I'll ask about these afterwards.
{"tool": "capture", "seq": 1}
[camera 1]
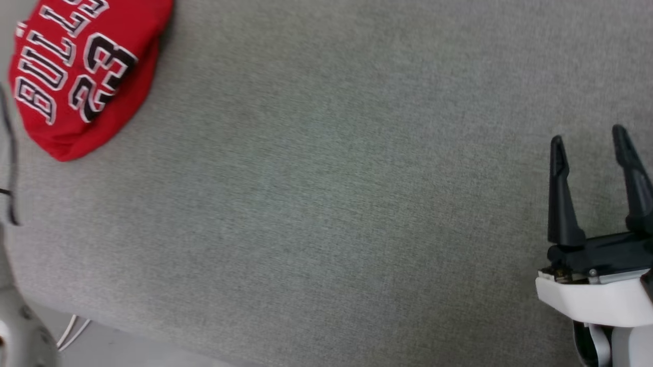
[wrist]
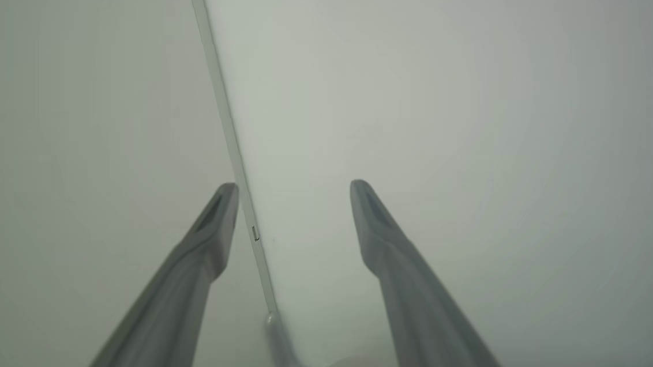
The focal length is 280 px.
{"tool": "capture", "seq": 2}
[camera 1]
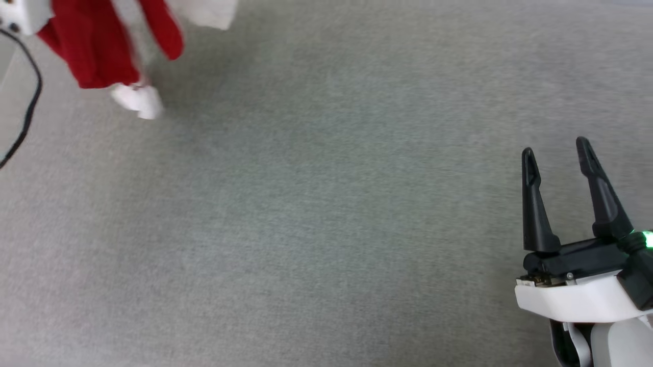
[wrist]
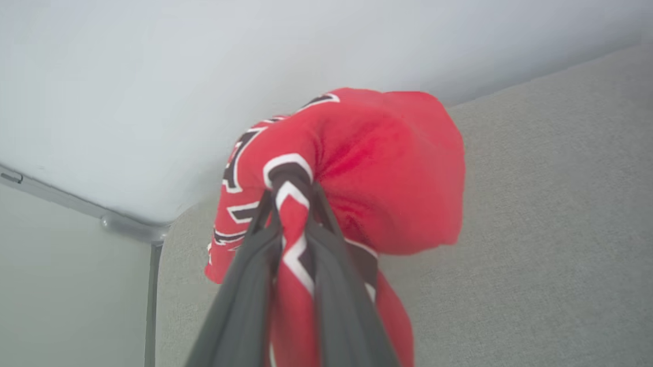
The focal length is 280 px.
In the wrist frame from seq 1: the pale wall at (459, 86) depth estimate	429 mm.
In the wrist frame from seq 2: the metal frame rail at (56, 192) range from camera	551 mm.
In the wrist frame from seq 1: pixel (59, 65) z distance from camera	350 mm.
